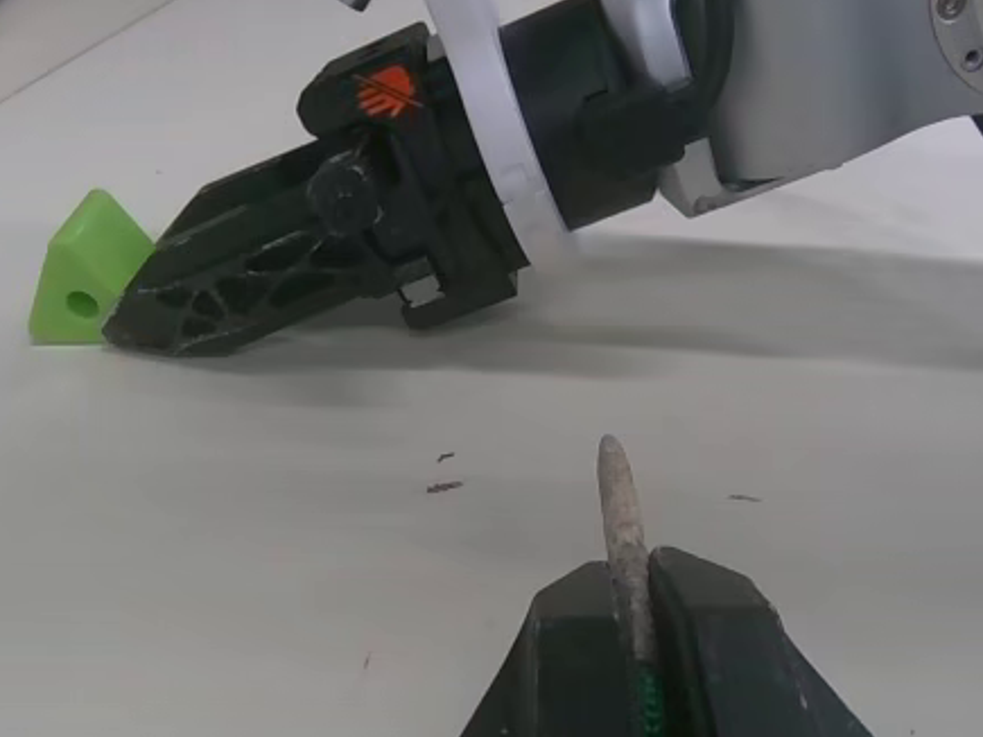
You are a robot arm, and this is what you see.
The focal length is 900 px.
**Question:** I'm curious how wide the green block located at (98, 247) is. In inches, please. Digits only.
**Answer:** 0.7

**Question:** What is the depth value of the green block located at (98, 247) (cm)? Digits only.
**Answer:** 21.7

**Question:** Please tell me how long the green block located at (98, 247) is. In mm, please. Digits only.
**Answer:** 40

